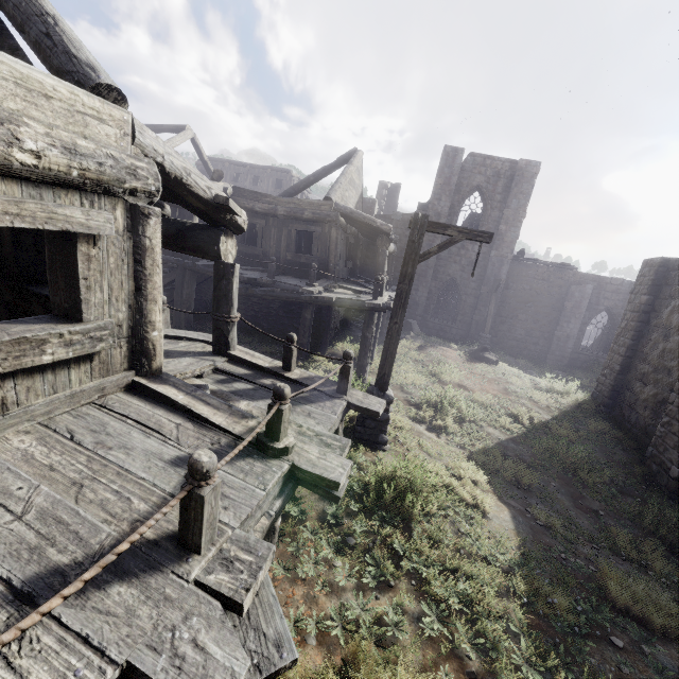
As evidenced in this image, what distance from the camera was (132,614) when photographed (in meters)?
1.98

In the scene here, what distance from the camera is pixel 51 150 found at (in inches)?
111

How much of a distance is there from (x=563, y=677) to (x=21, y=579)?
15.2 ft

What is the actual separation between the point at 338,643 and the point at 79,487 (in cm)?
288

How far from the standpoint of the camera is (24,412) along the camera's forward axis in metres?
3.17

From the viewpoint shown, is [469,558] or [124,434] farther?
[469,558]

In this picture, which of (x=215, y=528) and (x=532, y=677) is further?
(x=532, y=677)

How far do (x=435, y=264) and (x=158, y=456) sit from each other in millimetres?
22429

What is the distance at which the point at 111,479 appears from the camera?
114 inches

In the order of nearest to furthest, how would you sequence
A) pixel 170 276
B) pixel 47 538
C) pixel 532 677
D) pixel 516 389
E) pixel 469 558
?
pixel 47 538 → pixel 532 677 → pixel 469 558 → pixel 170 276 → pixel 516 389

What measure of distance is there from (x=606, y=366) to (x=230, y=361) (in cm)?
1459

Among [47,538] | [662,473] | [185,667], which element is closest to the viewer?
[185,667]

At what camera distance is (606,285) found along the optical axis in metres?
21.8

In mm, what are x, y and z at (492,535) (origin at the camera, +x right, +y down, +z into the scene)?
(2358, 3011, 5223)

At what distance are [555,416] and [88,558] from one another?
1348 cm

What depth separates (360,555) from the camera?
438 cm

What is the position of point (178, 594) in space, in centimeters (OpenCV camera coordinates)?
(-102, 161, 215)

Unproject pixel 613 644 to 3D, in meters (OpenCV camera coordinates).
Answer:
(3.19, 3.55, 3.95)

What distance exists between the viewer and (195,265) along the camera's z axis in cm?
1184

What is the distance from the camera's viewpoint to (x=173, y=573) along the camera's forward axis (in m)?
2.27

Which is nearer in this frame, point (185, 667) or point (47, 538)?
point (185, 667)

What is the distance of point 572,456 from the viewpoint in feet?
29.8

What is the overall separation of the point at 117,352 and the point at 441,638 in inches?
187
